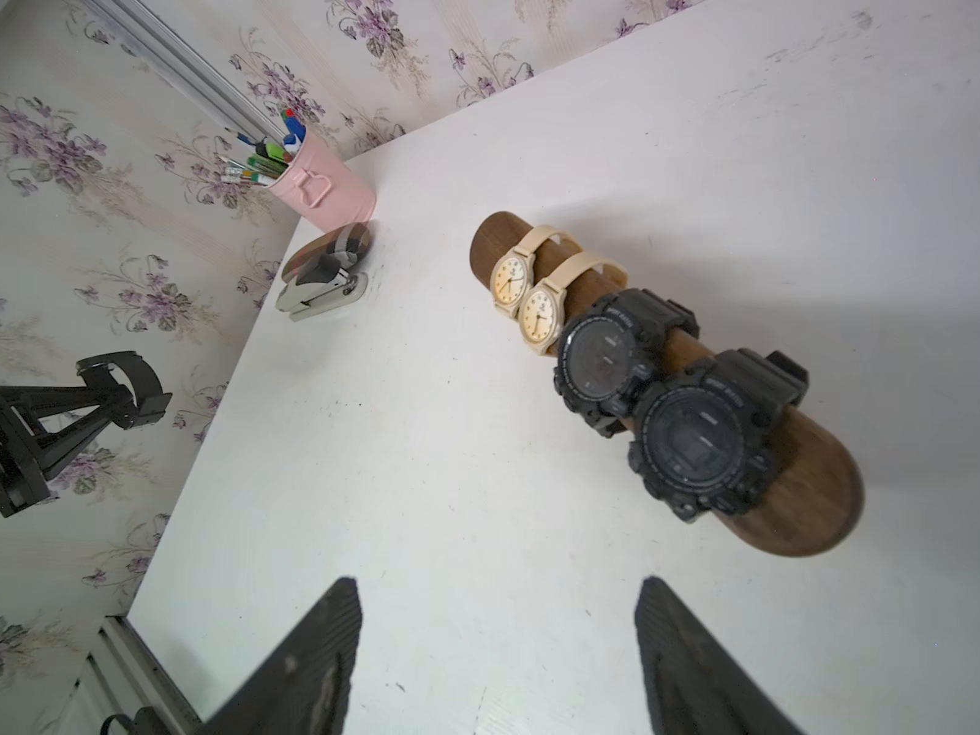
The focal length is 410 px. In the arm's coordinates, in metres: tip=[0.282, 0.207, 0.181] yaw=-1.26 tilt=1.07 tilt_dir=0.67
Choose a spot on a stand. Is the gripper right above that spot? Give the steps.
Stand: pixel (816, 504)
Going straight down, the gripper lands at: (668, 604)
Error right in the image ≈ 0.073 m
Error up in the image ≈ 0.028 m
Image right, in the arm's axes = (cos(yaw), sin(yaw)) = (cos(-1.26), sin(-1.26)) = (0.306, -0.952)
Image up, in the arm's axes = (-sin(yaw), cos(yaw)) = (0.952, 0.306)
Move = error right · image right + error up · image up = 0.073 · (0.306, -0.952) + 0.028 · (0.952, 0.306) = (0.049, -0.061) m
New position = tip + move = (0.282, 0.207) + (0.049, -0.061) = (0.331, 0.146) m
Distance to move = √(0.049² + (-0.061)²) = 0.078 m
Lined up (within 0.02 m)? 0.078 ≥ 0.02, so no
